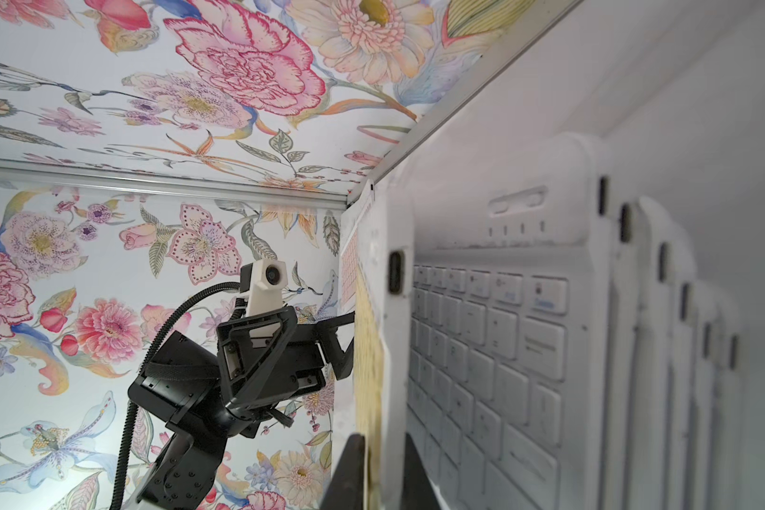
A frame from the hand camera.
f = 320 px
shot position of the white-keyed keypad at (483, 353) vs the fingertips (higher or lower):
Higher.
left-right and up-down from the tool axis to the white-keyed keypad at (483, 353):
Right 3.9 centimeters, then up 1.0 centimeters.
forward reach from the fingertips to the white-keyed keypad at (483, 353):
3.1 centimeters.
